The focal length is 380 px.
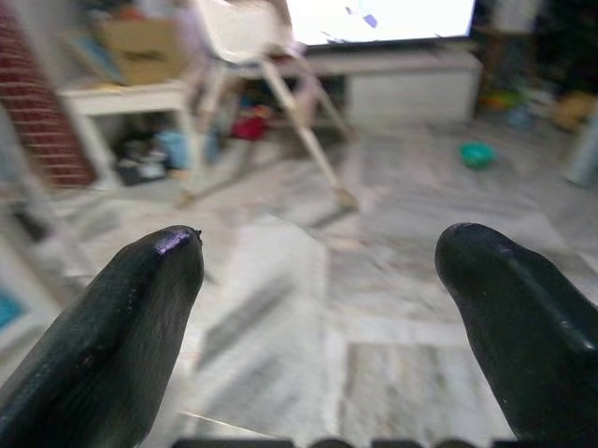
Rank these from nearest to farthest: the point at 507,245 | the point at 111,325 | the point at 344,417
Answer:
the point at 111,325, the point at 507,245, the point at 344,417

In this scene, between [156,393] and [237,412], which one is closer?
[156,393]

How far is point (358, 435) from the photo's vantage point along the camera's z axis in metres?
0.792

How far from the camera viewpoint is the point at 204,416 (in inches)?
32.99

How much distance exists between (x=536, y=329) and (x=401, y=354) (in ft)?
3.017

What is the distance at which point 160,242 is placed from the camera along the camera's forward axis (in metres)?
0.081

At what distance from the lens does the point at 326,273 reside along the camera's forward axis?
1131mm

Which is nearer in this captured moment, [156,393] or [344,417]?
[156,393]

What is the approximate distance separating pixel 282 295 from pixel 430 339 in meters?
0.405

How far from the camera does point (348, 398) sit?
2.787 feet

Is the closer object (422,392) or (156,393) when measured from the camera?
(156,393)

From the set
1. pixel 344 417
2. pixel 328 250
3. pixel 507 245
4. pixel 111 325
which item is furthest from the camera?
pixel 328 250

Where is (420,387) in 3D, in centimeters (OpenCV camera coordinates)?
(26.5, 36.6, 85.5)

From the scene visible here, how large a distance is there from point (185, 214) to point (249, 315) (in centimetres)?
55.5

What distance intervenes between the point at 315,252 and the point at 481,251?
1.119 meters

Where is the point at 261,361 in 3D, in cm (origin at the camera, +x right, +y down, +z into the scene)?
(-9.9, 33.2, 92.6)

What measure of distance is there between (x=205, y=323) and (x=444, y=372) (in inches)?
24.09

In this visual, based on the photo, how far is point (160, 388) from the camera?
7.8cm

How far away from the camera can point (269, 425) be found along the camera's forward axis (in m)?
0.817

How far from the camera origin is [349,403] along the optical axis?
0.839 m

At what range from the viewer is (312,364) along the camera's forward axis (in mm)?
913

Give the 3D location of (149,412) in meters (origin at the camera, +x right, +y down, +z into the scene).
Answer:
(-0.029, 0.036, 0.074)
